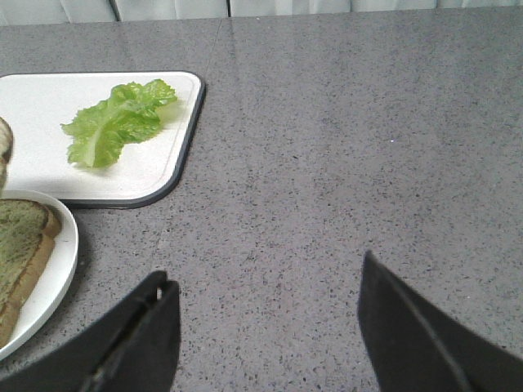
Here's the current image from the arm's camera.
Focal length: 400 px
Question: How far to the side of the end effector does the lettuce at (124, 118) lie? [metres]
Answer: left by 0.156 m

Question: Check: the thick bread slice at (29, 226) lies to the left of the end effector?
Answer: yep

Question: Would lining up on the plate at (53, 283) mean heading right?
Answer: nope

Question: Is the plate at (53, 283) still farther away than 0.4 m along the line the tool tip is pointing?
Answer: nope

